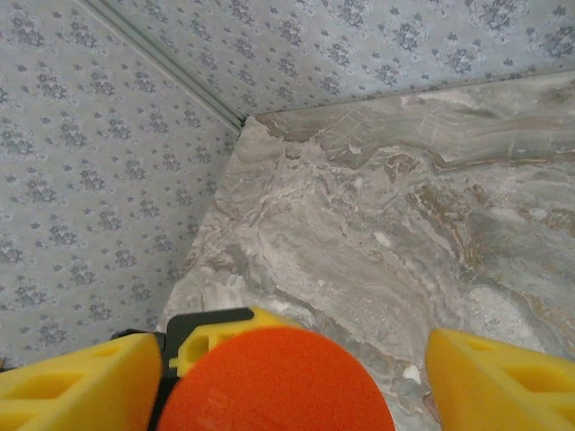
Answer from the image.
The left-right offset of the round orange screw cap located at (272, 379) with respect to the end effector is 0.5 centimetres to the left.
